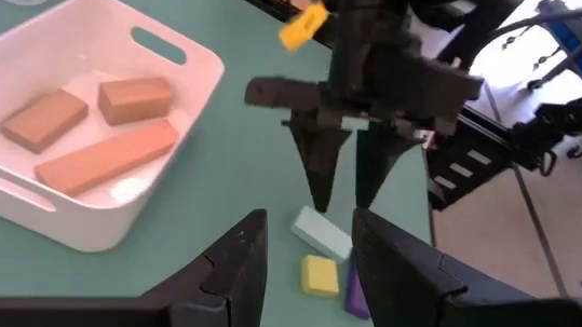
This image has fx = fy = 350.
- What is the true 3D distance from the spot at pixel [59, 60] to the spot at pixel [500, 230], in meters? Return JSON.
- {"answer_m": 2.37}
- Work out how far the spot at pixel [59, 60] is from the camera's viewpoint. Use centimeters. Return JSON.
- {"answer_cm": 30}
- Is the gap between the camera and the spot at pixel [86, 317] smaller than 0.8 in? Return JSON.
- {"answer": false}
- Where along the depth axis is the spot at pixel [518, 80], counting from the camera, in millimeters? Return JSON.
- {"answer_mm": 3804}
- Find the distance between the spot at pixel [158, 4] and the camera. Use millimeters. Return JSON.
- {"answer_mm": 466}
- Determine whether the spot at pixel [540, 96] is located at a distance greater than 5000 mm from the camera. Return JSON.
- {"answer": false}
